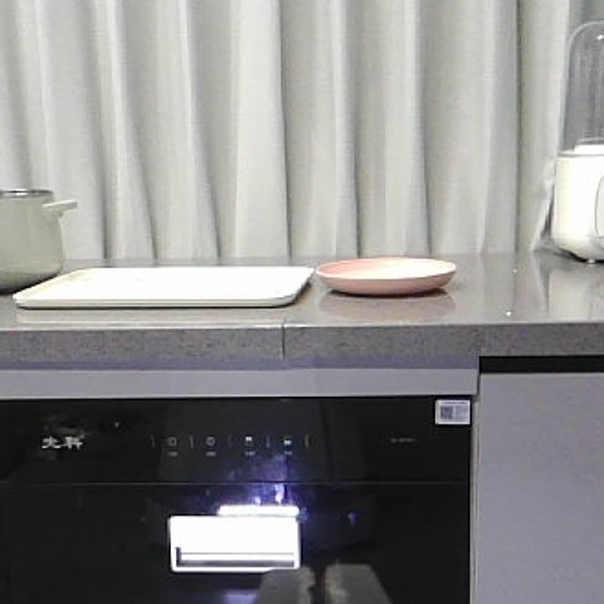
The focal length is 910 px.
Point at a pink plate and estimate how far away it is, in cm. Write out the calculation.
Location: (413, 278)
Edge pixels: (318, 276), (452, 276)
Size in pixels = 452 - 318 = 134 px
Actual size ≈ 18.2 cm
Distance = focal length * actual size / size in pixels = 910 * 18.2 / 134 = 123.6 cm
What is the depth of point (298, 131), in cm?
162.6
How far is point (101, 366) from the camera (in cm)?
109.2
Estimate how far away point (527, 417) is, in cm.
107.9
